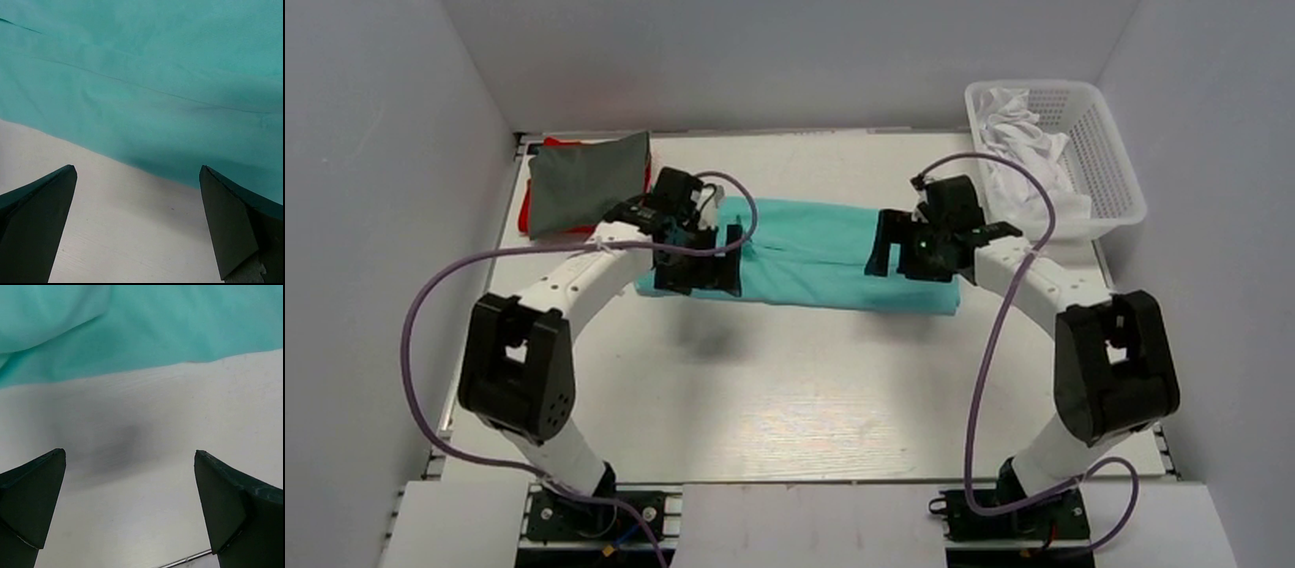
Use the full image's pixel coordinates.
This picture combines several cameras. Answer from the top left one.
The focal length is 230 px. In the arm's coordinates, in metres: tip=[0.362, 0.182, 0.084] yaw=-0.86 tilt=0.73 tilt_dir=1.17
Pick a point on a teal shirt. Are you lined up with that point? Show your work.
Teal shirt: pixel (165, 71)
Where the gripper would land, going straight down: (168, 146)
Offset right in the picture ≈ -0.004 m
Offset up in the picture ≈ 0.066 m
Picture right, in the arm's axes = (cos(yaw), sin(yaw)) = (cos(-0.86), sin(-0.86)) = (0.652, -0.758)
Picture up, in the arm's axes = (-sin(yaw), cos(yaw)) = (0.758, 0.652)
Move = offset right * picture right + offset up * picture up = -0.004 * (0.652, -0.758) + 0.066 * (0.758, 0.652) = (0.047, 0.046) m
New position = tip + move = (0.362, 0.182) + (0.047, 0.046) = (0.409, 0.228) m
Length of the move = sqrt(0.047^2 + 0.046^2) = 0.066 m
Lined up (within 0.02 m)? 0.066 >= 0.02, so no
